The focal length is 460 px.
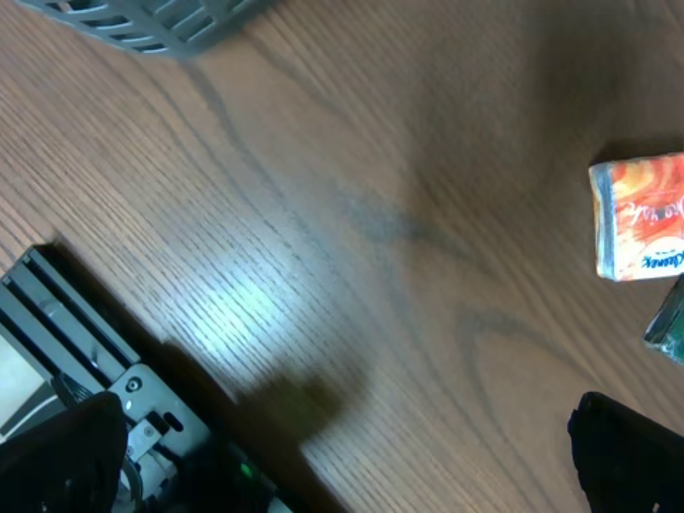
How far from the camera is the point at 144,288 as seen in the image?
32.1 cm

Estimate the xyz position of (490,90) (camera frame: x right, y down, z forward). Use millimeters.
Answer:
(98, -109, 302)

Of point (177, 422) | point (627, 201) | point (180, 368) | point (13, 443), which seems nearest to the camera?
point (13, 443)

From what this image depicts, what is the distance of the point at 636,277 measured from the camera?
0.278m

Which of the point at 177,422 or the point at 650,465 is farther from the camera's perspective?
the point at 177,422

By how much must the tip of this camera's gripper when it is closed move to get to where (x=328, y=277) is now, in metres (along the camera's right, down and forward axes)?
(-0.008, -0.020, 0.220)

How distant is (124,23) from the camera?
0.735 feet

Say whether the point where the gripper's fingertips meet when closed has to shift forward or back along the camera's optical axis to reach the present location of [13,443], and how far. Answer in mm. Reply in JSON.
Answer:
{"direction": "back", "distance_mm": 25}

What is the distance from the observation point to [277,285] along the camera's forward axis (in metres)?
0.317

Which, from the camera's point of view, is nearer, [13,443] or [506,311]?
[13,443]

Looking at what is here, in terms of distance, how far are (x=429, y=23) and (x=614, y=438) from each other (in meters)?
0.288

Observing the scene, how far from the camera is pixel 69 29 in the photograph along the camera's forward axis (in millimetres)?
311

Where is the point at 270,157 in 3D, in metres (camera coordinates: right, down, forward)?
(-0.048, -0.067, 0.312)

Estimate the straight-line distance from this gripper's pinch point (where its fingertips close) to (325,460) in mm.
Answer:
253

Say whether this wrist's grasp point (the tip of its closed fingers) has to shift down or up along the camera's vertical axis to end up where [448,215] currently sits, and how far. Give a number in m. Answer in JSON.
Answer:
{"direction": "up", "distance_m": 0.061}

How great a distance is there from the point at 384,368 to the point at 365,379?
0.049 feet

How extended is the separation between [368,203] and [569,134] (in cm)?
13.9

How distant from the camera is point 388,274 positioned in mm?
313

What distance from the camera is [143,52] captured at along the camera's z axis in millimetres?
284

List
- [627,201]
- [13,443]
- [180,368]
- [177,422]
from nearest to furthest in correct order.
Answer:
1. [13,443]
2. [627,201]
3. [177,422]
4. [180,368]

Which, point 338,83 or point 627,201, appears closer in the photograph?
point 627,201

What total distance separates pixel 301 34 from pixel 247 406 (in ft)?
0.838

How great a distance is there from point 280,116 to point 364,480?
258 mm

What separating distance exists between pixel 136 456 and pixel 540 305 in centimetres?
28.1

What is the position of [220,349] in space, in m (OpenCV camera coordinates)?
(-0.084, 0.065, 0.322)

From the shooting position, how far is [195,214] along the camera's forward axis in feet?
1.038

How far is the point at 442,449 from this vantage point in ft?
1.046
